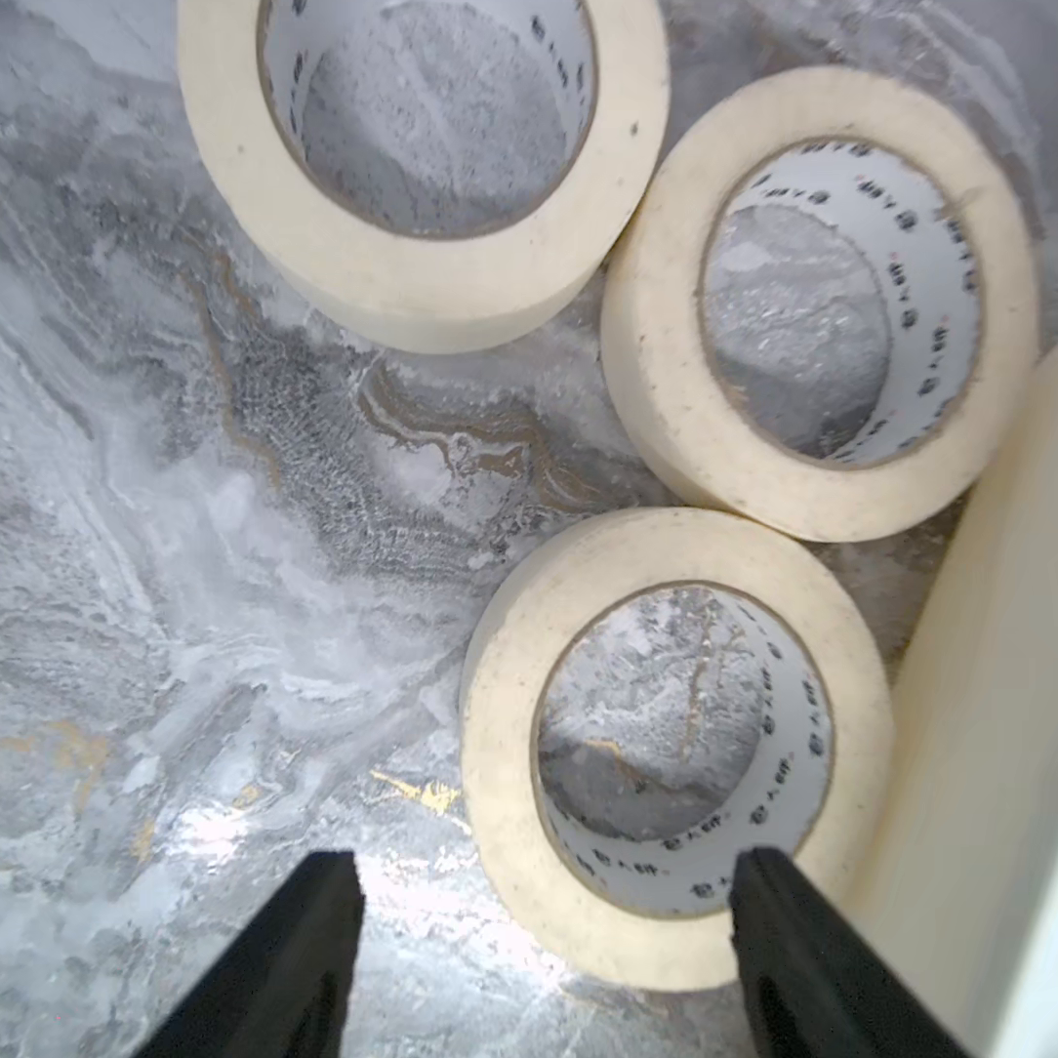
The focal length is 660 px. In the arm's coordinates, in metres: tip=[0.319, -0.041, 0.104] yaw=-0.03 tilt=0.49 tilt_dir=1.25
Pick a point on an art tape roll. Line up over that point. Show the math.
Art tape roll: pixel (622, 904)
Spot straight below the gripper: (505, 745)
Gap right in the image ≈ 0.030 m
Gap up in the image ≈ -0.040 m
Image right, in the arm's axes = (cos(yaw), sin(yaw)) = (cos(-0.03), sin(-0.03)) = (1.000, -0.030)
Image up, in the arm's axes = (-sin(yaw), cos(yaw)) = (0.030, 1.000)
Move = gap right × image right + gap up × image up = 0.030 × (1.000, -0.030) + (-0.040) × (0.030, 1.000) = (0.029, -0.041) m
New position = tip + move = (0.319, -0.041) + (0.029, -0.041) = (0.348, -0.082) m
Distance to move = √(0.029² + (-0.041)²) = 0.050 m
Lined up already (within 0.02 m)? 0.050 ≥ 0.02, so no
